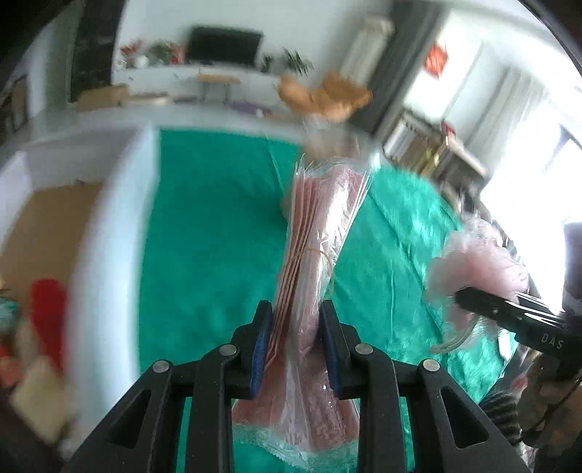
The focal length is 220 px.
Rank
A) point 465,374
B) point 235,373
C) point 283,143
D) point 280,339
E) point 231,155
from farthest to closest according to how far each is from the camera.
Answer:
point 283,143 → point 231,155 → point 465,374 → point 280,339 → point 235,373

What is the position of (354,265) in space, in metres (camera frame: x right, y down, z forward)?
(0.097, 0.029, 0.350)

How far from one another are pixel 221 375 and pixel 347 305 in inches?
10.21

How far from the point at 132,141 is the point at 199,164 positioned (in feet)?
0.581

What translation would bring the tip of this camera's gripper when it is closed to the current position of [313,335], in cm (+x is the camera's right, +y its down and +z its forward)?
(0.9, 0.7, -3.1)

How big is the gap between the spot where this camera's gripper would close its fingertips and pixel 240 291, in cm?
14.5

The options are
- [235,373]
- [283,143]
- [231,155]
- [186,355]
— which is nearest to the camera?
[235,373]

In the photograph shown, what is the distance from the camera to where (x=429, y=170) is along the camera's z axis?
75.11 inches

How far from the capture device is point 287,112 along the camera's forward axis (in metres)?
2.302

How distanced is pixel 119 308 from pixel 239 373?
193 millimetres

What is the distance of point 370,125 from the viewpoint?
7.504 ft

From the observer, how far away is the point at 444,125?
177.4 cm

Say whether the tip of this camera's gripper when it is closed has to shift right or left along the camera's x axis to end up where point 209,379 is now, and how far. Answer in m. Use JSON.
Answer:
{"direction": "left", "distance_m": 0.026}

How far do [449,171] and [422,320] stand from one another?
309.6 centimetres

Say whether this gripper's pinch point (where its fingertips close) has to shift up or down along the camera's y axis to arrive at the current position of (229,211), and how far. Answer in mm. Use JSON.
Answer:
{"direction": "up", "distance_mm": 92}

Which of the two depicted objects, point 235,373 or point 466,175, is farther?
point 466,175

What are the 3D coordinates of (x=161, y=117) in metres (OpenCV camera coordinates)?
(-1.227, -1.207, 1.544)

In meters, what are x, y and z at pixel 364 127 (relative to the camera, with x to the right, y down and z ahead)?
(0.861, -1.468, 2.357)

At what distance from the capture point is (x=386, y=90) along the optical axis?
1936 millimetres

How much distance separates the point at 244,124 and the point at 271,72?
104.6 centimetres

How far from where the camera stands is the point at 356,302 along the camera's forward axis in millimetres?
304

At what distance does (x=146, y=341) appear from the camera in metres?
0.182

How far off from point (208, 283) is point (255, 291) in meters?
0.058

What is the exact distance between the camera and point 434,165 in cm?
184.3

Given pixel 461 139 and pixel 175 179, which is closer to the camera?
pixel 175 179

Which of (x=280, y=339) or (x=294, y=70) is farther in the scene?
(x=294, y=70)

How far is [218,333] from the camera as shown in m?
0.218
